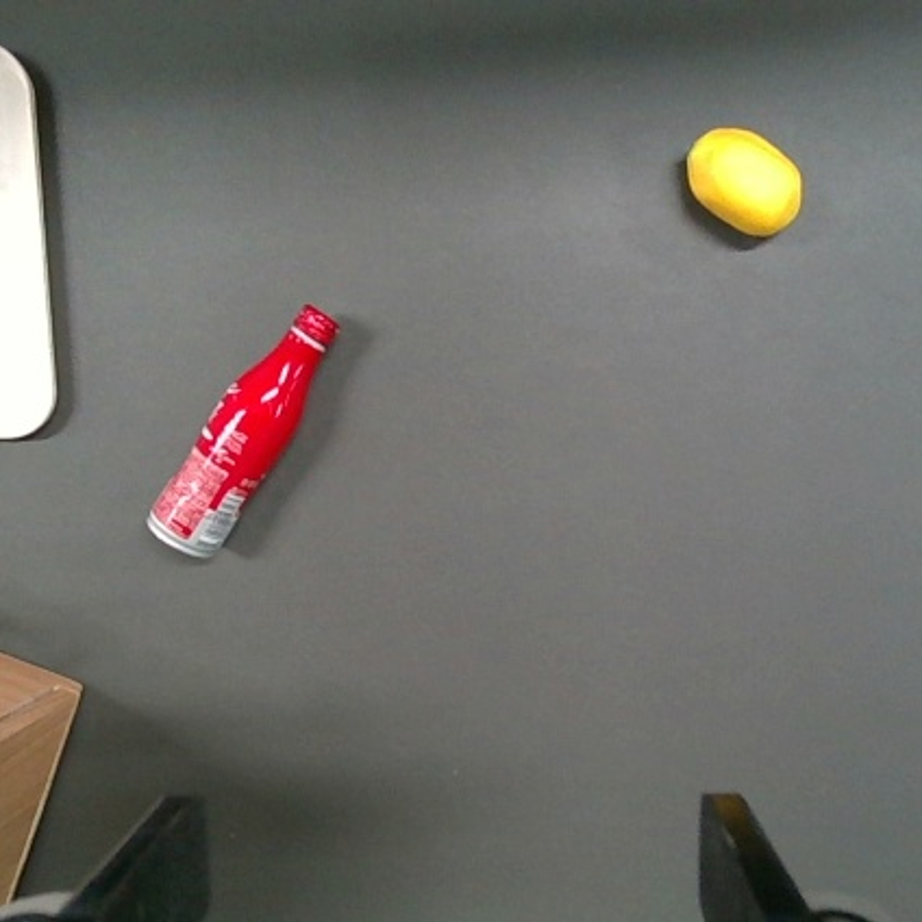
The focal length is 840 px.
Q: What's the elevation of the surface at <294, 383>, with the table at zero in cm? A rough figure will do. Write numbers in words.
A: four centimetres
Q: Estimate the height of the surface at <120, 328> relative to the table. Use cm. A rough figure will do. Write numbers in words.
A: zero centimetres
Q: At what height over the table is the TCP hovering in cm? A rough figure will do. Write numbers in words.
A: forty-five centimetres
